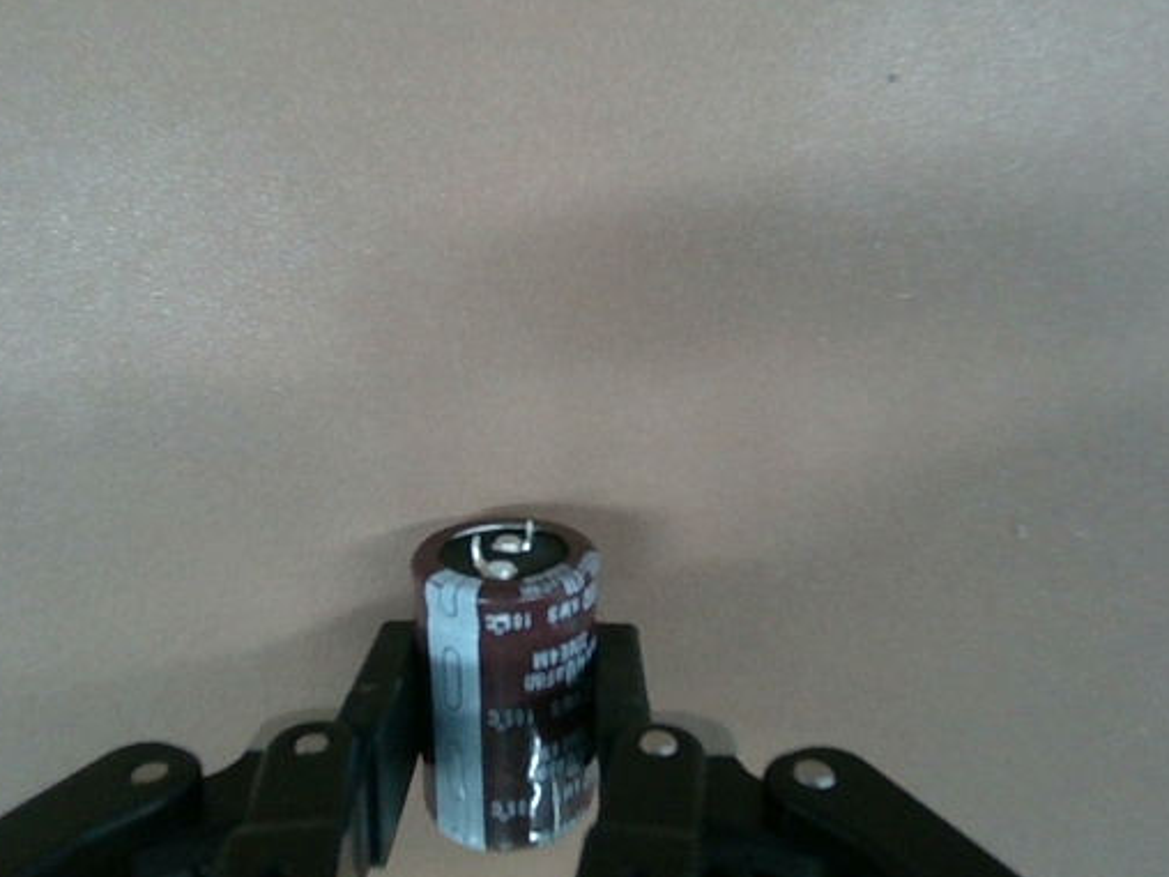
What's the depth to the dark brown capacitor? A rough figure will do.
13 centimeters or so.

teleop here, will the dark brown capacitor fit between the pads at 5 centimeters open? Yes or no?
Yes.

wondering how long the dark brown capacitor is
A rough figure will do.
Maybe 5 centimeters.

